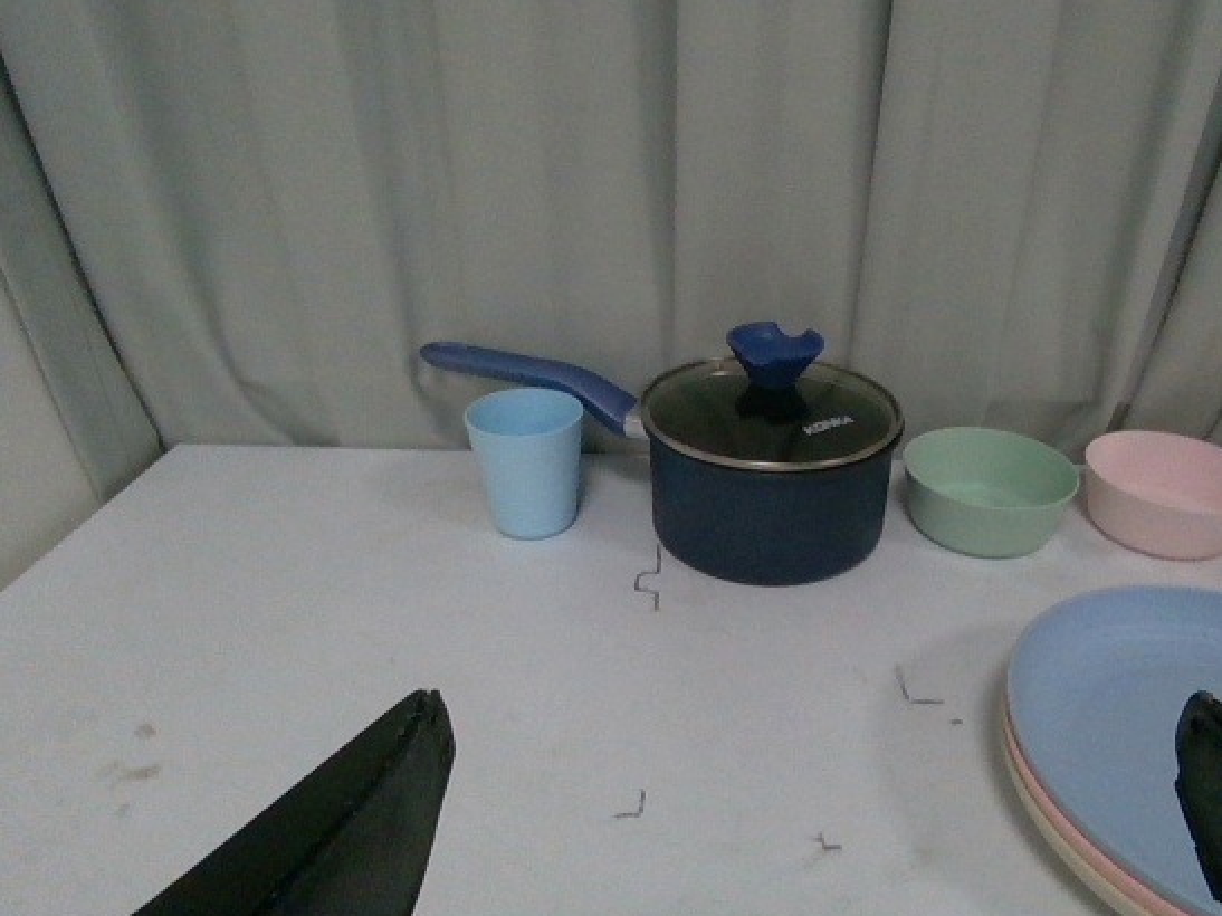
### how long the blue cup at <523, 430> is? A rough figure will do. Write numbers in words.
Four inches

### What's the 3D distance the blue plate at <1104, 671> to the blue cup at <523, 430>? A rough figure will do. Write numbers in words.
Fifteen inches

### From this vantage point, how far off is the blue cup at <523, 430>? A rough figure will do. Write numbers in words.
Twenty-four inches

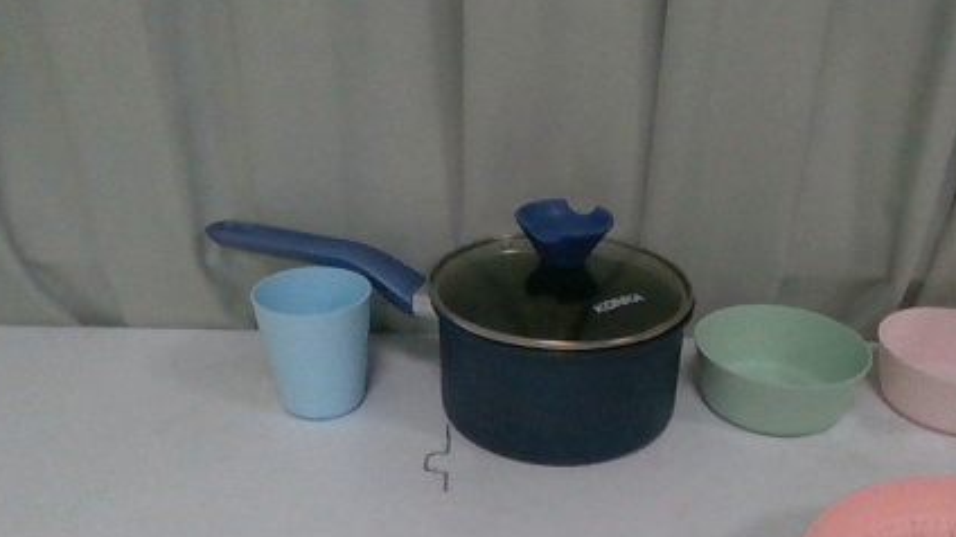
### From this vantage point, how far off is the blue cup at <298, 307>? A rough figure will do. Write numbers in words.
Twenty-four inches

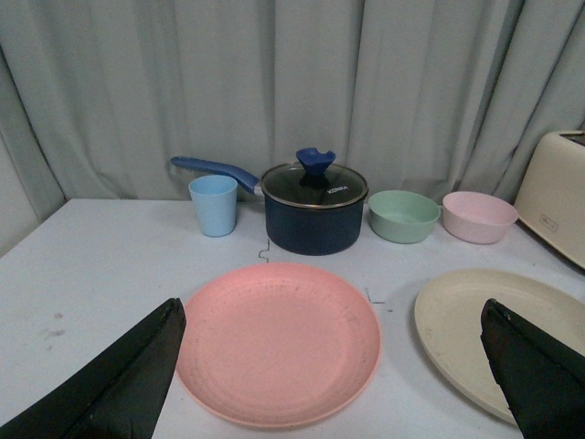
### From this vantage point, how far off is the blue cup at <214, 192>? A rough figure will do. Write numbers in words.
Twenty-four inches

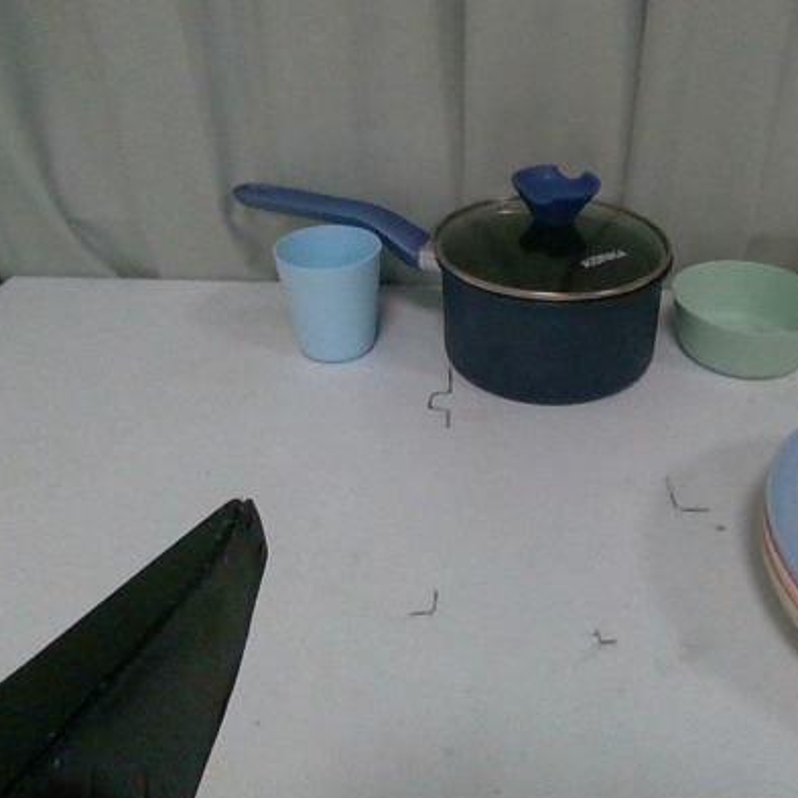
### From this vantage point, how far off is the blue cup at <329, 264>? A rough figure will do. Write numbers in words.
Twenty-four inches

